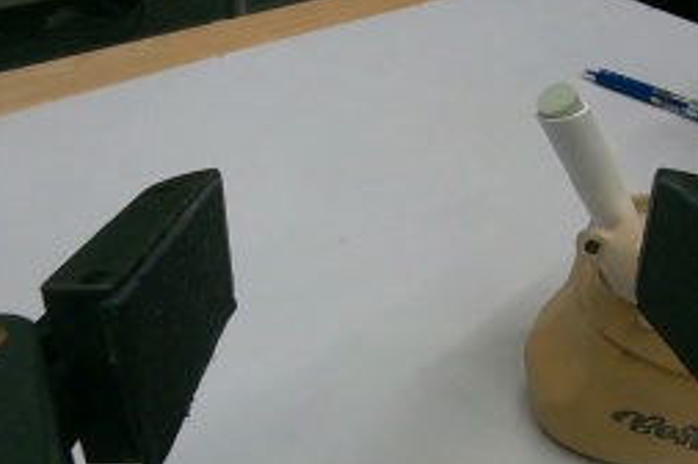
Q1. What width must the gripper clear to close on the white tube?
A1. Close to 1.2 centimeters.

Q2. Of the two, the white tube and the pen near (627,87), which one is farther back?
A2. It's the pen.

